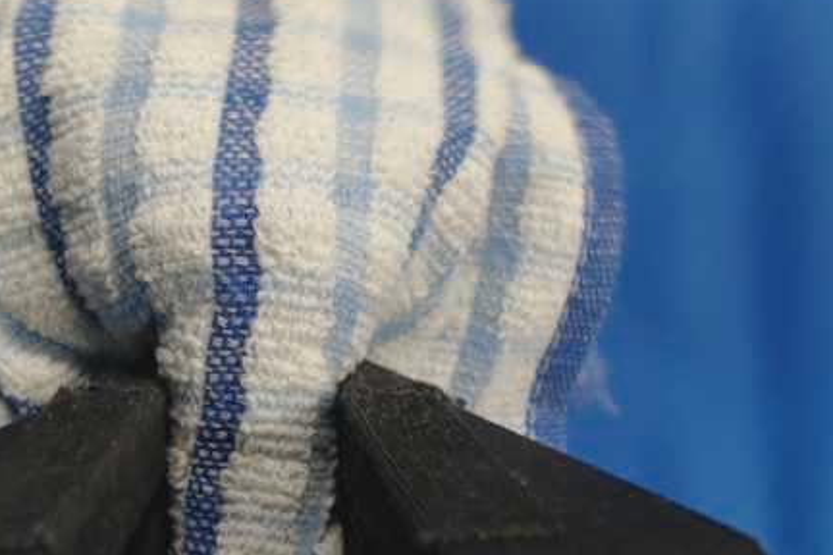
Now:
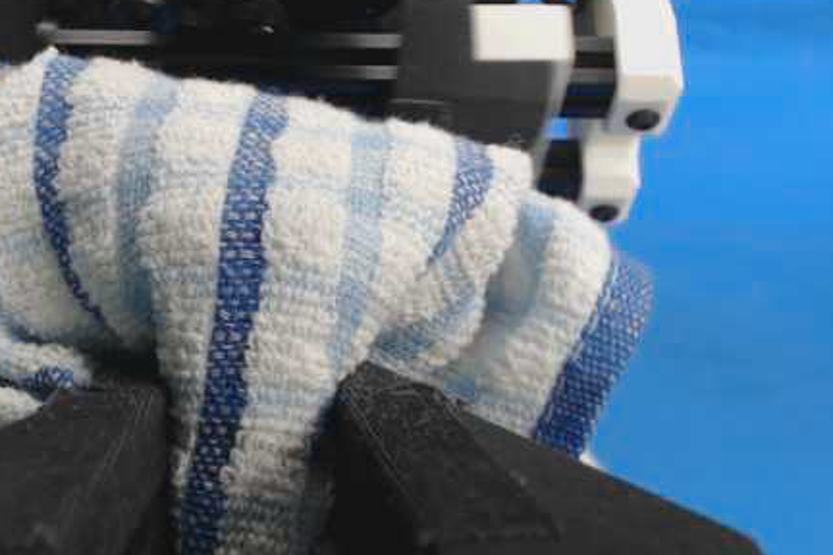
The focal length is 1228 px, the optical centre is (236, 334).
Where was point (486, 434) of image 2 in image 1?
on the gripper
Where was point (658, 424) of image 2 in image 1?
out of view
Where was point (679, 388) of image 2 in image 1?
out of view
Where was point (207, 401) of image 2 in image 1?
moved
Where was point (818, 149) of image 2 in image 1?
out of view
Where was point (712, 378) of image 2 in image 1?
out of view
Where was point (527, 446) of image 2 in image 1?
on the gripper
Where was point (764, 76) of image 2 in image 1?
out of view
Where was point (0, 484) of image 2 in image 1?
on the gripper
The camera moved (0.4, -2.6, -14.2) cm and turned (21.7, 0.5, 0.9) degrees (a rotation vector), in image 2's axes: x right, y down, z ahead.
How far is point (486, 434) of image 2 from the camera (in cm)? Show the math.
Same point in image 1: it moves with the camera, so can't triangulate
Depth ≈ 11.6 cm
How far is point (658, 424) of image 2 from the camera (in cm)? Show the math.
Same point in image 1: out of view, so can't triangulate
Depth ≈ 46.3 cm
